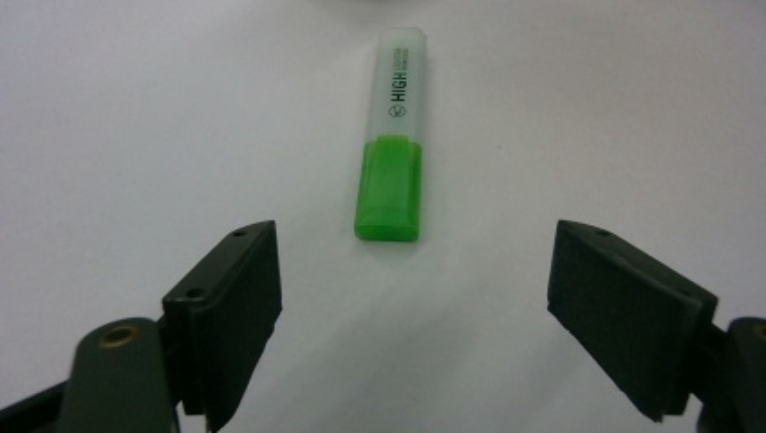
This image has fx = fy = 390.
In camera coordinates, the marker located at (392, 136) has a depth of 17.0 centimetres.
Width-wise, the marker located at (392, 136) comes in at 2.4 centimetres.
